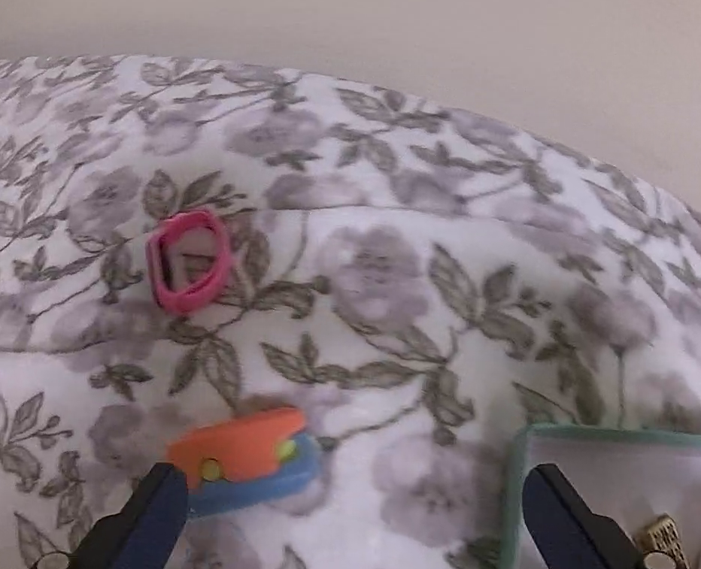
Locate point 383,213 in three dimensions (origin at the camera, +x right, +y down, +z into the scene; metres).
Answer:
(0.021, -0.046, 0.294)

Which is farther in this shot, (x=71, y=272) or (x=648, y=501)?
(x=71, y=272)

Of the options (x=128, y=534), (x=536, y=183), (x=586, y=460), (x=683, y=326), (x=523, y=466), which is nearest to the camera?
(x=128, y=534)

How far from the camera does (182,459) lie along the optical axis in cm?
19.3

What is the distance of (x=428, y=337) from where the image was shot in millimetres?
252

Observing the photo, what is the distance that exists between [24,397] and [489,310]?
0.934 ft

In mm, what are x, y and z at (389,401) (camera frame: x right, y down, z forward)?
(20, 60, 232)

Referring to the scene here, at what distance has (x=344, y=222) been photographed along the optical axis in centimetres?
28.7

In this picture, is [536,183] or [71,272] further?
[536,183]

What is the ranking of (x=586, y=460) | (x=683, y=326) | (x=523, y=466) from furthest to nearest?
(x=683, y=326)
(x=586, y=460)
(x=523, y=466)

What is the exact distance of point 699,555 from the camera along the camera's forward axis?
0.18 meters

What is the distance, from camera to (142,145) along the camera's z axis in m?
0.34

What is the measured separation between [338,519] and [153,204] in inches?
9.37

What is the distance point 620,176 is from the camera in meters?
0.34

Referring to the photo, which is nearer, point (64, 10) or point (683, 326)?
point (683, 326)

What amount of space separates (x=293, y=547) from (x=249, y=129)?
0.29 metres

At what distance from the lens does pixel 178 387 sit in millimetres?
232

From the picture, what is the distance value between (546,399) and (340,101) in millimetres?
276

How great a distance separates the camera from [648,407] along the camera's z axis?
233 mm

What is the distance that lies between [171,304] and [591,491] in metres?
0.25

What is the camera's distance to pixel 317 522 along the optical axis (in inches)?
7.83

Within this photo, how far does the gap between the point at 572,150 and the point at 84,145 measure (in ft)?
1.35

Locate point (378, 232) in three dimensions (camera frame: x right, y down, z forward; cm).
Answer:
(1.7, -3.2, 28.6)
